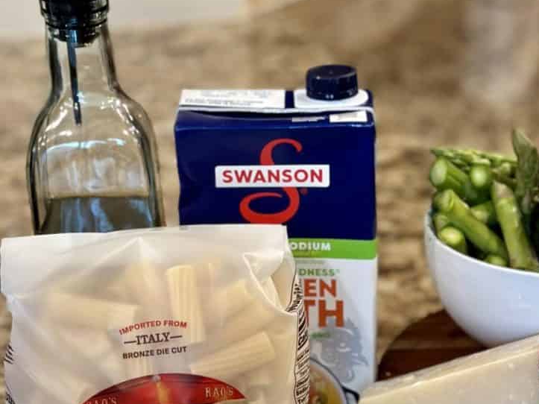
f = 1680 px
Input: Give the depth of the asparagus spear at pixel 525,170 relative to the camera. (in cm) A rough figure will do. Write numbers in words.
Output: Eighty-one centimetres
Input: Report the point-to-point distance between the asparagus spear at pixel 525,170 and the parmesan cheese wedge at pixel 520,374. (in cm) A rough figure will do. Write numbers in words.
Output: Eleven centimetres
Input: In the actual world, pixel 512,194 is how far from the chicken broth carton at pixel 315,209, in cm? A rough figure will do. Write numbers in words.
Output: Eleven centimetres
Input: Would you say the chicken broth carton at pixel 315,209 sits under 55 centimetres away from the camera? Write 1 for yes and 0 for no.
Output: 0
